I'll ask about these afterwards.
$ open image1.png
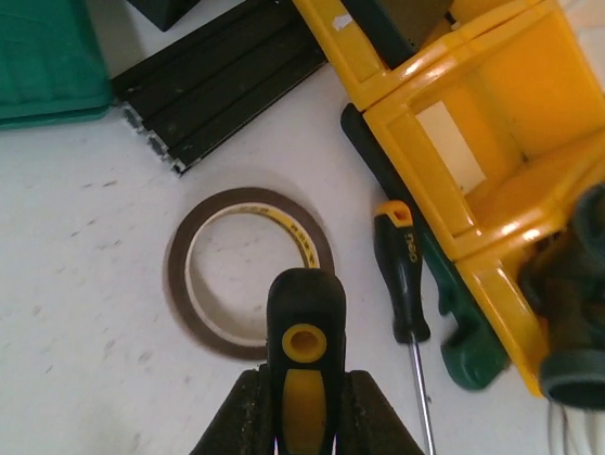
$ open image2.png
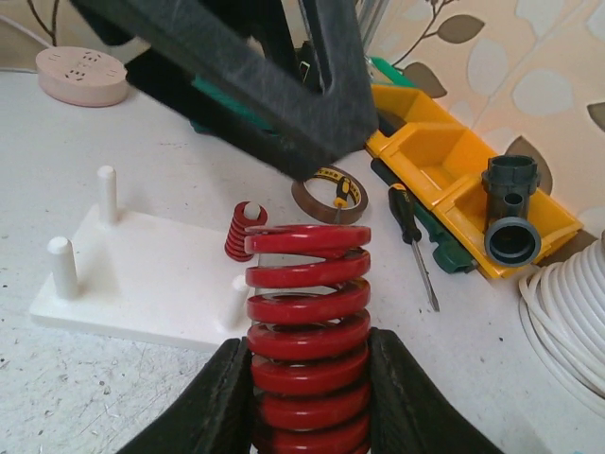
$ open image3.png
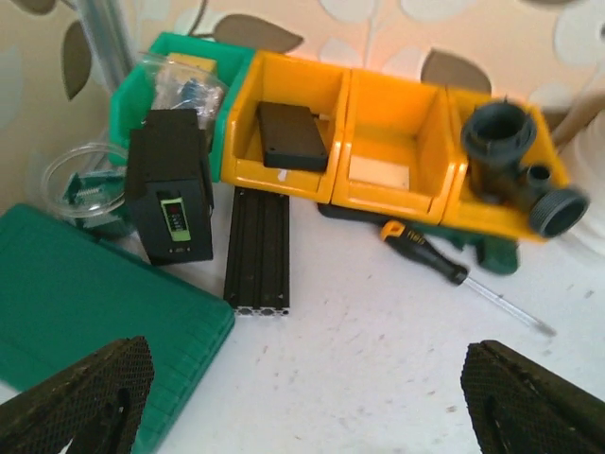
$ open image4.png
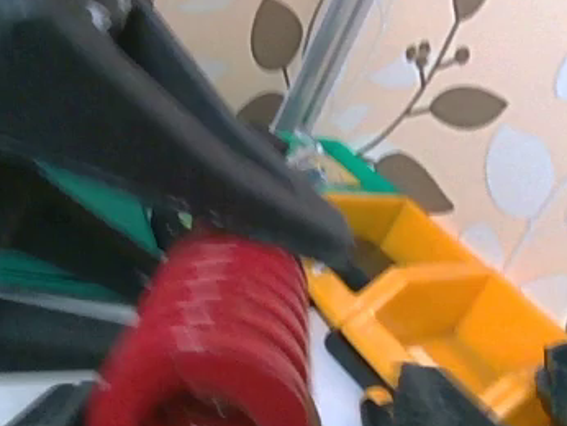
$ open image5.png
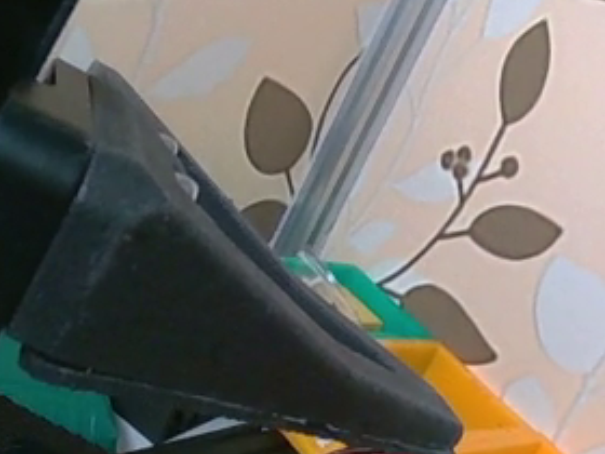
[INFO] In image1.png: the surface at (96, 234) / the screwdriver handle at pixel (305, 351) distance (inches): 7.1
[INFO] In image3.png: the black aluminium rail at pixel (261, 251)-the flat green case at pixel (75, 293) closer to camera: flat green case
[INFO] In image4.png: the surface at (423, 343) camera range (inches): 23.6
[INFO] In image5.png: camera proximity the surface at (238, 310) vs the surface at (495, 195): surface at (238, 310)
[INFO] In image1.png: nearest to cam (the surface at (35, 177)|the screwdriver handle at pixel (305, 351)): screwdriver handle at pixel (305, 351)
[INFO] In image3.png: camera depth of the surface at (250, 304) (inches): 12.8
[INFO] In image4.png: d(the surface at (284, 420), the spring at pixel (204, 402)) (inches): 0.4
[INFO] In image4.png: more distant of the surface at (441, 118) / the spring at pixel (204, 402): surface at (441, 118)
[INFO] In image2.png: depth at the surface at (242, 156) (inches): 18.8
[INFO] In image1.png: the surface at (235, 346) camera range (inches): 8.8
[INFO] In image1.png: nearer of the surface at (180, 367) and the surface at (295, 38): surface at (180, 367)
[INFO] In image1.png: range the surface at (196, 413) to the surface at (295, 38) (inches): 9.4
